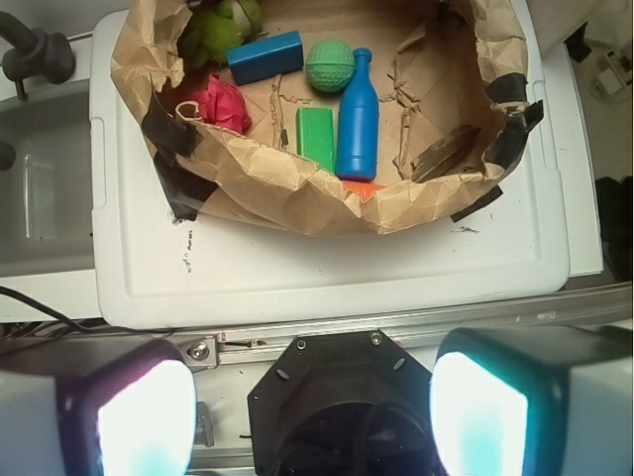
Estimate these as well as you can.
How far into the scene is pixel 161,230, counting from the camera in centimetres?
27.6 centimeters
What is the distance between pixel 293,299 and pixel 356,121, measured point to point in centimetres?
15.1 centimeters
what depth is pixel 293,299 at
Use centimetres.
27.1 centimeters
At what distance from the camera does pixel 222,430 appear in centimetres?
26.7 centimeters
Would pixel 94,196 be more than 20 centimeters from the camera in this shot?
yes
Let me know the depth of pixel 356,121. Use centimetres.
25.1 centimeters
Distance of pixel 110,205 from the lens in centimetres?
27.7 centimeters
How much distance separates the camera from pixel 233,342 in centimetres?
27.1 centimeters
